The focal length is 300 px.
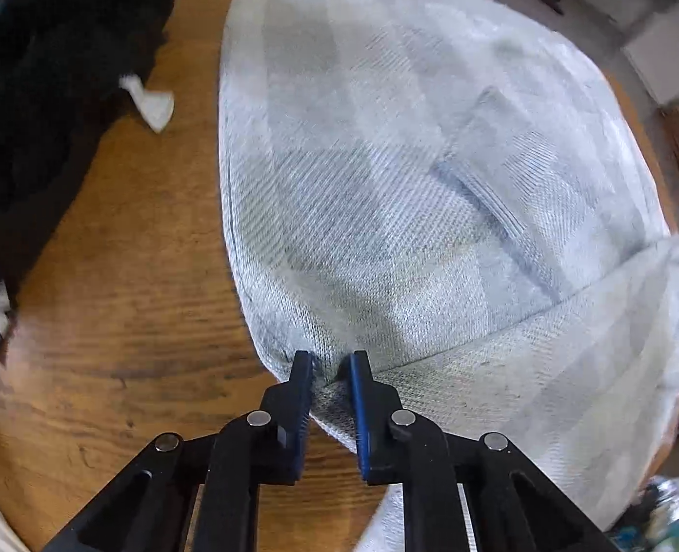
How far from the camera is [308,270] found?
15.0 centimetres

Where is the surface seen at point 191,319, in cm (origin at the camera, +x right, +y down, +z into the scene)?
(-8.0, 2.3, 14.8)

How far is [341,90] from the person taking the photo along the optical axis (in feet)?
0.574

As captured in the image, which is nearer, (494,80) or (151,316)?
(151,316)

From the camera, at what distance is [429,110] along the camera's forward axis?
0.601 feet

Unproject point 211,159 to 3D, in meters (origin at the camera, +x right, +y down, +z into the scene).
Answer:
(-0.076, -0.070, 0.160)

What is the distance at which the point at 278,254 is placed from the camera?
15.0cm

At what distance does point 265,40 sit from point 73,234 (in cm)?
19.8

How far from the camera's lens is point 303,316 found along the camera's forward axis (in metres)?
0.139

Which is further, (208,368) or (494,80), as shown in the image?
(494,80)

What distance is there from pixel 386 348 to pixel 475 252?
0.079 metres

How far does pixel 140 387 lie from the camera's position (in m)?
0.138

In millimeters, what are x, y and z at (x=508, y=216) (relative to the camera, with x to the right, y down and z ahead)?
(109, -38, 170)

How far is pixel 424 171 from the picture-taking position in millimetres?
170

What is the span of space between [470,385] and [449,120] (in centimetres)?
17.5

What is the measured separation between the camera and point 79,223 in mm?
142

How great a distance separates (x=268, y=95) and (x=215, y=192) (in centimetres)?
7.2

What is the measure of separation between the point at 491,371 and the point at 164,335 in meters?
0.190

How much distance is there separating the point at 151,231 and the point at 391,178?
0.472 ft

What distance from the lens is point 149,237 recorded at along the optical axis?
150 mm
